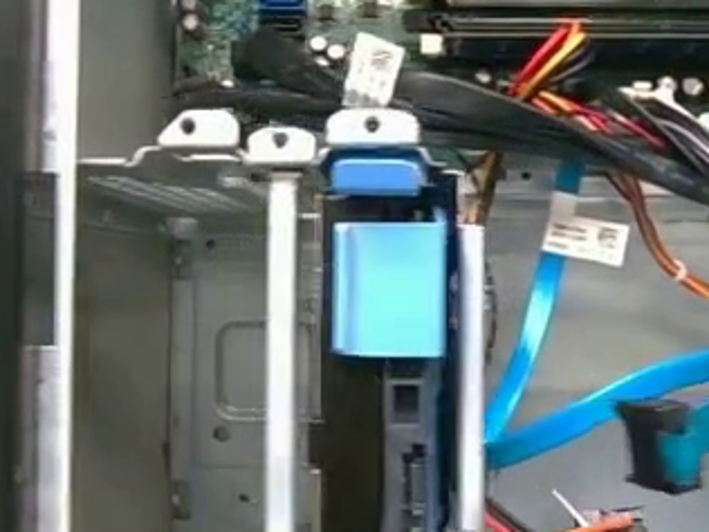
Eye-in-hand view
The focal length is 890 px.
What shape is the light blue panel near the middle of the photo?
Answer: Roughly rectangular
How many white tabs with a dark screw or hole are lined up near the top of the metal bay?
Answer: There are three white tabs.
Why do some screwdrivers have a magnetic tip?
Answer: A magnetic tip holds steel screws in place so they are less likely to drop.
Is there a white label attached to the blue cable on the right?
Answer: Yes, there is.
The spot near (384, 283) or the spot at pixel (705, 106): which one is farther away from the camera?
Answer: spot at pixel (705, 106)
